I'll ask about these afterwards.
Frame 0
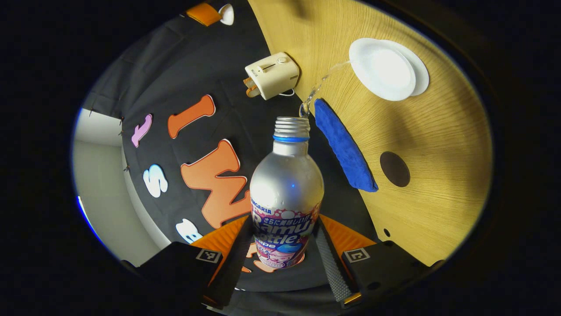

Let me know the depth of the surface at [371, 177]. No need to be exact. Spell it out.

thirty-two centimetres

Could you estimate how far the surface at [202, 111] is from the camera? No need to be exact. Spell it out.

fifty-six centimetres

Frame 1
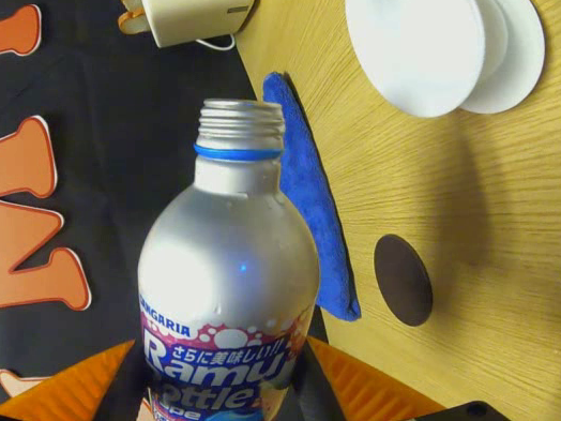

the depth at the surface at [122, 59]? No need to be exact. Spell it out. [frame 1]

fifty centimetres

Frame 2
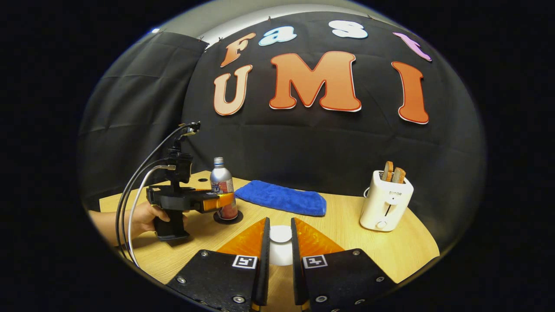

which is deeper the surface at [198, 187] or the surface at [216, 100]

the surface at [216, 100]

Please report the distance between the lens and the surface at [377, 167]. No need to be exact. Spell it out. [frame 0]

twenty-seven centimetres

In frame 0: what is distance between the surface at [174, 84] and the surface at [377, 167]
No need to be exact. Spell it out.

ninety-one centimetres

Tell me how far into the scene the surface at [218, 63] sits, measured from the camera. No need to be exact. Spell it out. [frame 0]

forty-five centimetres

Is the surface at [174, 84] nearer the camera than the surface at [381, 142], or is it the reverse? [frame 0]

the surface at [381, 142]

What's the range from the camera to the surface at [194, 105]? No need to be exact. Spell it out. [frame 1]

fifty-two centimetres

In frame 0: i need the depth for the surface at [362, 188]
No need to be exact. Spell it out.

thirty-six centimetres

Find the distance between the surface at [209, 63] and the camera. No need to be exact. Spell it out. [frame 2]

seventy centimetres

